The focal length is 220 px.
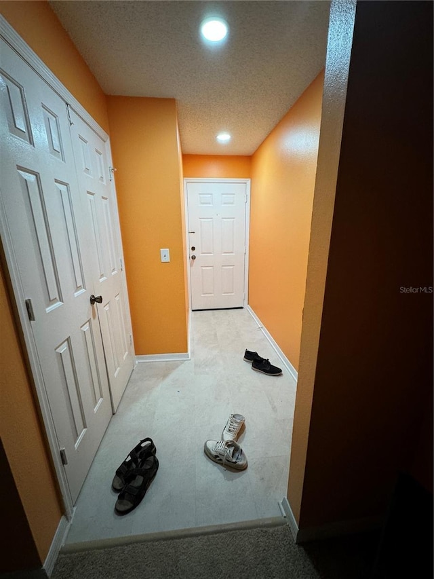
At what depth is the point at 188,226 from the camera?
3.42 meters

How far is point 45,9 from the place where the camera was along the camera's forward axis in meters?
1.01

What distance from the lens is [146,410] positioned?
67.6 inches

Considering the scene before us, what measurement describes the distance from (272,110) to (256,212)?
1.26 metres

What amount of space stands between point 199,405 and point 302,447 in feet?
3.36

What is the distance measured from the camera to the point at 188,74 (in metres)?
1.50

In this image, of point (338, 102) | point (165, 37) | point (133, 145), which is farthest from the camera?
point (133, 145)

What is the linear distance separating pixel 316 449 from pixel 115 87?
2.51 metres

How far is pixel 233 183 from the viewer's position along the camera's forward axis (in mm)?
3371

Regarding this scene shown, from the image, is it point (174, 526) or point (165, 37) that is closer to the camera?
point (174, 526)

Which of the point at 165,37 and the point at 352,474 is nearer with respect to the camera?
the point at 352,474

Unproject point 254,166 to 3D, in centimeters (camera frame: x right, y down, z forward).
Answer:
(54, -175, 316)

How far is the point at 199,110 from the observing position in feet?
6.50

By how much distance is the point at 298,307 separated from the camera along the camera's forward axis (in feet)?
6.40

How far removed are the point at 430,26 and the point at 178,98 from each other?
175cm

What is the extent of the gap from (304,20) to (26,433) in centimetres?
224

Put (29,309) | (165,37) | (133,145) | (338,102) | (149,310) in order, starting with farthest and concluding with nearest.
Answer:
(149,310), (133,145), (165,37), (29,309), (338,102)

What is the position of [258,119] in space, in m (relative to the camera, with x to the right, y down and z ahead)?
(0.41, -1.67, 2.18)

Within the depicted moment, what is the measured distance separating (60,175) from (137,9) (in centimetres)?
86

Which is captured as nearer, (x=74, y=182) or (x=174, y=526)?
(x=174, y=526)

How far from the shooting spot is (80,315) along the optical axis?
1.21 metres

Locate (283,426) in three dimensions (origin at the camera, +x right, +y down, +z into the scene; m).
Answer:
(0.47, 0.97, 1.56)

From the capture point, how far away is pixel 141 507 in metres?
1.10
